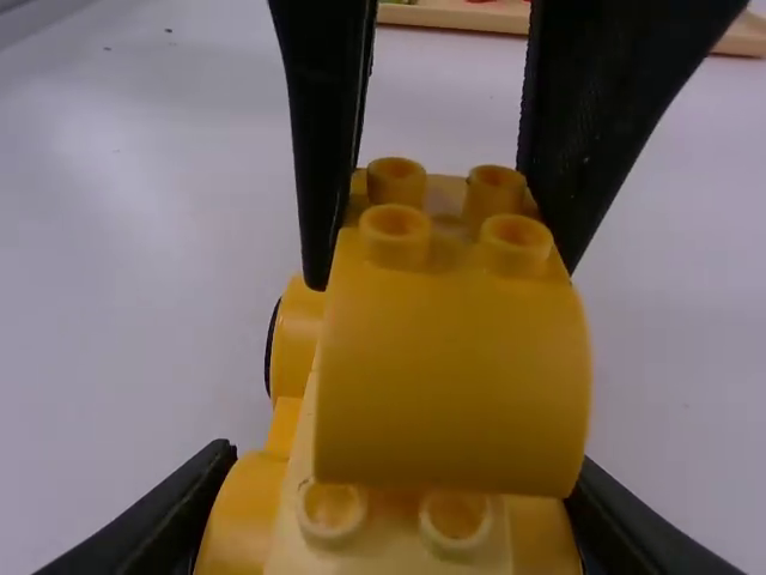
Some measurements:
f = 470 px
Fingertips to the yellow car at pixel (390, 546): how far (cm)? Format: JSON
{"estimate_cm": 4}

